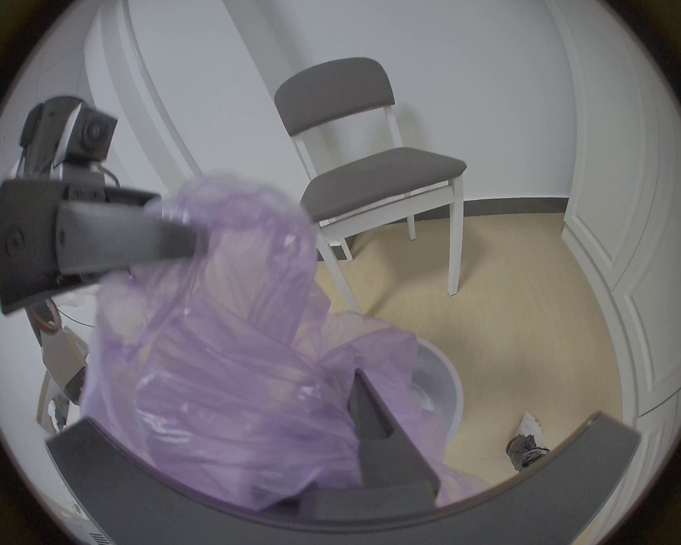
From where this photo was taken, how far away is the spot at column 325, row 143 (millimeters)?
792 millimeters
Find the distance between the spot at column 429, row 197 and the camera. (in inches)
14.3 inches
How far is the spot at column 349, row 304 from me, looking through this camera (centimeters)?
56.5 centimeters
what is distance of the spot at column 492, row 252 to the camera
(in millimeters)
620 millimeters
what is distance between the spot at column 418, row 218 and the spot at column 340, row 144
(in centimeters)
55.8 centimeters
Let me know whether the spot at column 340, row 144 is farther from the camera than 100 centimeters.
no
